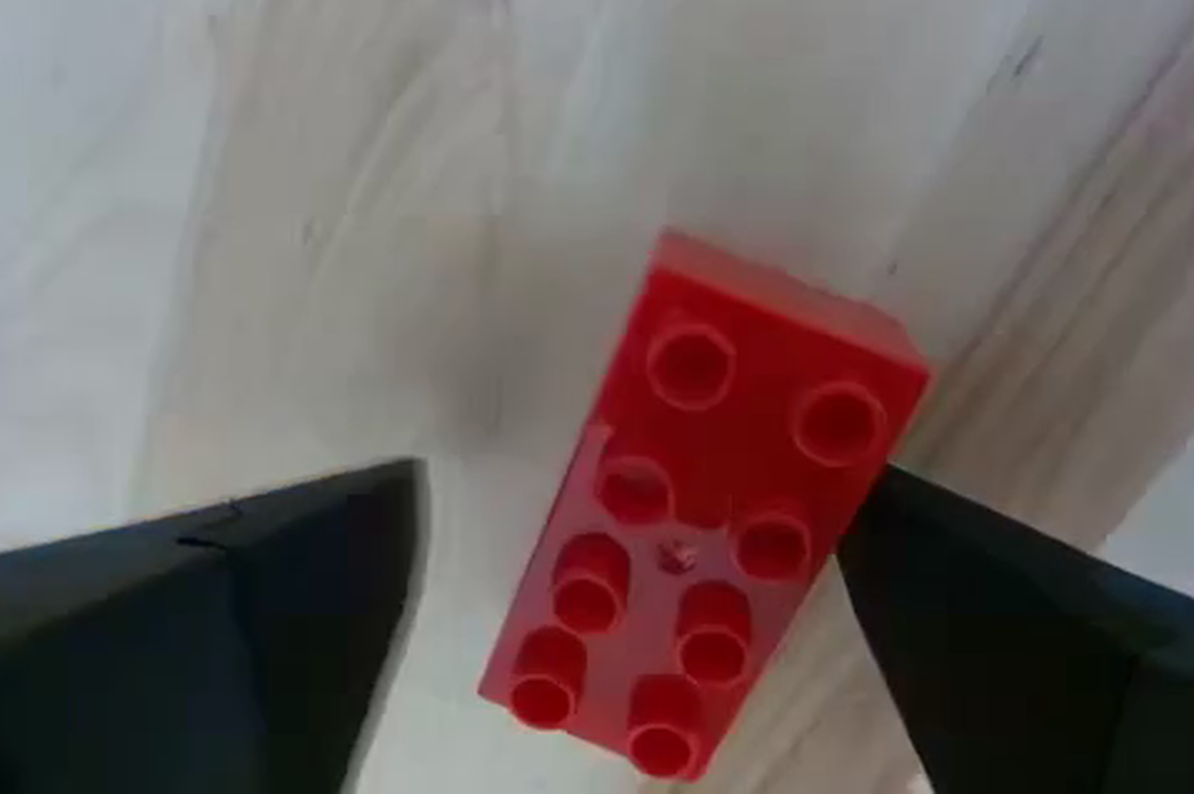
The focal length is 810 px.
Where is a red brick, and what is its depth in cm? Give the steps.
Location: (710, 523)
Opposite edges: (569, 464), (822, 566)
Size in the image = √((822 − 569)² + (566 − 464)²) = 273 px
Real size ≈ 3.0 cm
Depth = focal length × real size ÷ size in the image = 810 × 3.0 ÷ 273 = 8.9 cm
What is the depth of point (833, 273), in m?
0.10
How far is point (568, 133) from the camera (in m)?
0.10
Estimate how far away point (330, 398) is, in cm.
11.4
